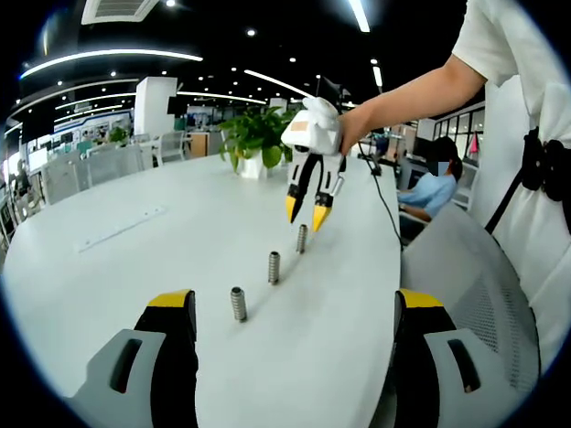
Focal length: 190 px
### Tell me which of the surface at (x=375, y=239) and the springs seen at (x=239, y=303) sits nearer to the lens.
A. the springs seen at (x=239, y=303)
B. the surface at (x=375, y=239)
A.

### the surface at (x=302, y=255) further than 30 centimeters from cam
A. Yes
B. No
A.

